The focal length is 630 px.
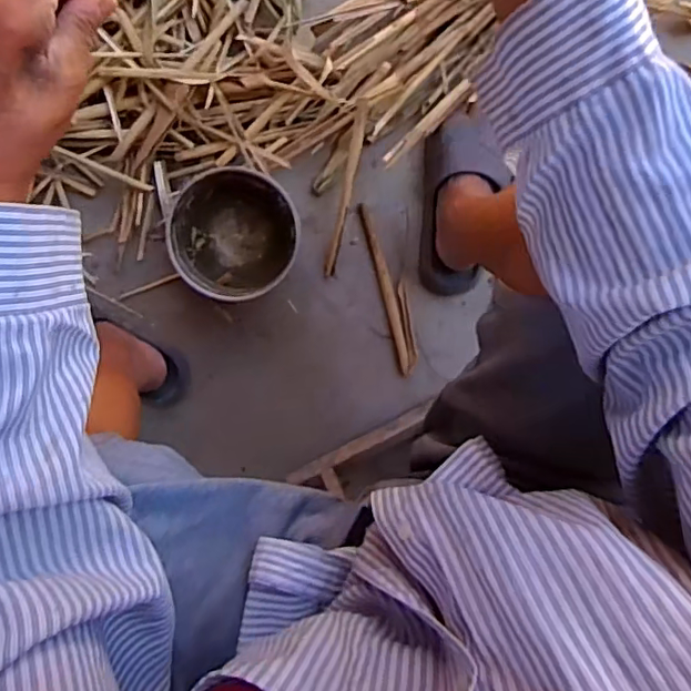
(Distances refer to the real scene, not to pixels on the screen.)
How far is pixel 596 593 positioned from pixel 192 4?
760 mm

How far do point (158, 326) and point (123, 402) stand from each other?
0.261 meters

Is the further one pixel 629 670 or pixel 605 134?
pixel 605 134

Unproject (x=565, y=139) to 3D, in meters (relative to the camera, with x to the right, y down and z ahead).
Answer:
(0.112, -0.106, 0.318)

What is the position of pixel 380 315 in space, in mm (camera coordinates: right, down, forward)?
(47, -43, 861)

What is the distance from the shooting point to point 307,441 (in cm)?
89.6

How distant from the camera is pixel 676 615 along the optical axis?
0.255m

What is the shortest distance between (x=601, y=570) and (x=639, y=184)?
0.179 meters

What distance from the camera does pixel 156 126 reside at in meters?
0.744

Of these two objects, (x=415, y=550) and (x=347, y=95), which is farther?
(x=347, y=95)

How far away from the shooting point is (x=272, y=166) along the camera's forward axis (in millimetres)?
785

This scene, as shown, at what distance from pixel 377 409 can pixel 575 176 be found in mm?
608

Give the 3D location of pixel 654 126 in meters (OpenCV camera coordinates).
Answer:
(0.147, -0.105, 0.298)

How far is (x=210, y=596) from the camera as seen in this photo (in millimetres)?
466

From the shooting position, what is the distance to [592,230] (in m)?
0.333

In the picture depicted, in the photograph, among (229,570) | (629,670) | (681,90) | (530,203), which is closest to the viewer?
(629,670)

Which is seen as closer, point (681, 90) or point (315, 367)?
point (681, 90)

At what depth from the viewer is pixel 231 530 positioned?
19.55 inches

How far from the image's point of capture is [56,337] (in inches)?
13.14

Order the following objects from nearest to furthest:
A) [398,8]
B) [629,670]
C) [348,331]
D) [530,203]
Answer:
[629,670] → [530,203] → [398,8] → [348,331]

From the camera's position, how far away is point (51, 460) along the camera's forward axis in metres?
0.325

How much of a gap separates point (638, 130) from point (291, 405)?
0.650 meters

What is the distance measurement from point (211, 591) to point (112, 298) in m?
0.484
